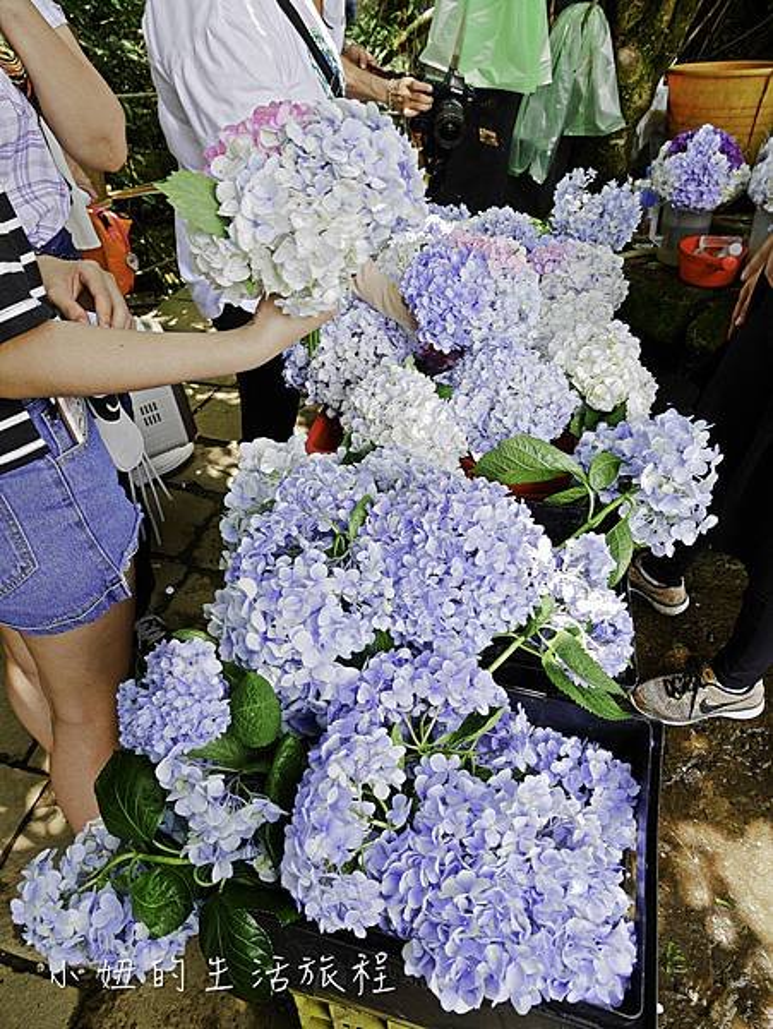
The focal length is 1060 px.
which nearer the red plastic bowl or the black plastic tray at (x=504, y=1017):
black plastic tray
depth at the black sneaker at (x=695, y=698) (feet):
7
